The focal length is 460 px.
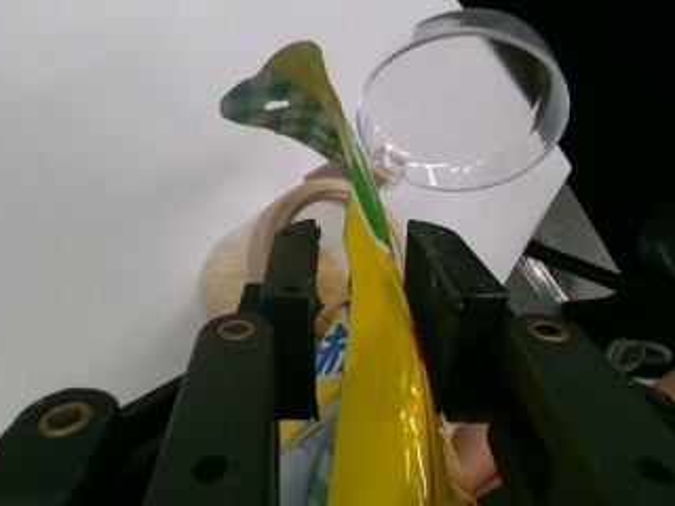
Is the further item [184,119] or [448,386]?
[184,119]

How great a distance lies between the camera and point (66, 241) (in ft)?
0.751

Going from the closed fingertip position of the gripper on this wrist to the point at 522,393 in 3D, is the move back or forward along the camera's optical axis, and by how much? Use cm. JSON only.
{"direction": "back", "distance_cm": 4.3}

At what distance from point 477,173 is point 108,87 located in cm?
20.7

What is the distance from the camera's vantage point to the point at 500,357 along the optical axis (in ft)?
0.259

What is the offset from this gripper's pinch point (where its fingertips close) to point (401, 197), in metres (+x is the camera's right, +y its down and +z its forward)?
(0.045, -0.045, 0.247)

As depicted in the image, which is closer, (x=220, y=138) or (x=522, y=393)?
(x=522, y=393)

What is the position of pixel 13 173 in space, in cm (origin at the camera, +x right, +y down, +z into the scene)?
(-16.3, -4.0, 22.1)

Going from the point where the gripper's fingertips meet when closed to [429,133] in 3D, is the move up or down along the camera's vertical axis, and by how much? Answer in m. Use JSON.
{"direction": "up", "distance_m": 0.055}

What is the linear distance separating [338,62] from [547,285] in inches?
53.34

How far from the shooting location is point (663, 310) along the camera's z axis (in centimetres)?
39.6

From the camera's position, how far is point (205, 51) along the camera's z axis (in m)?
0.292

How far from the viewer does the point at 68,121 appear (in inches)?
9.43

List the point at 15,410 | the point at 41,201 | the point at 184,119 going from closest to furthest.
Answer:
the point at 15,410 → the point at 41,201 → the point at 184,119

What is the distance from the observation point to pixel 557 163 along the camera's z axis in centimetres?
47.8

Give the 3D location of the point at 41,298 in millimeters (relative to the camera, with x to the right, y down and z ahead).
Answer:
(-146, 22, 218)

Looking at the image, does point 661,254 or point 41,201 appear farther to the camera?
point 661,254

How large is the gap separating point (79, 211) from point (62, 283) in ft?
0.127

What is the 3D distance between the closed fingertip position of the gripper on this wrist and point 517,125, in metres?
0.118

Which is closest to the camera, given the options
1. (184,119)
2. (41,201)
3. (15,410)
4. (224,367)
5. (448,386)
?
(224,367)

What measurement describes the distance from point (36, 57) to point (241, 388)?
26.1cm

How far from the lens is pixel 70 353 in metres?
0.221

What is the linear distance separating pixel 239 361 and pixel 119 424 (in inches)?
0.71

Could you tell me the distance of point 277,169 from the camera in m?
0.304

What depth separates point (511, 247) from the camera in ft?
1.360

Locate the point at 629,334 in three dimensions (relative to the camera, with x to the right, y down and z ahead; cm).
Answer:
(27.2, 7.6, 43.7)

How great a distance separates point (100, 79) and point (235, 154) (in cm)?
8.7
